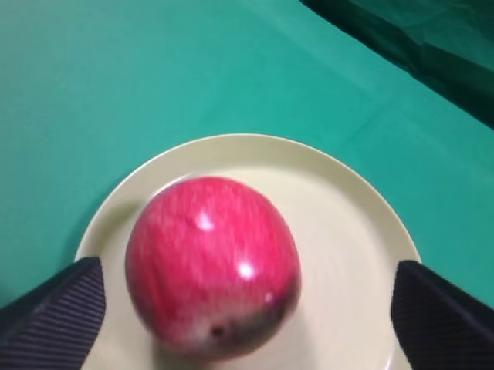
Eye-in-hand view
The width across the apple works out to 6.4 cm.
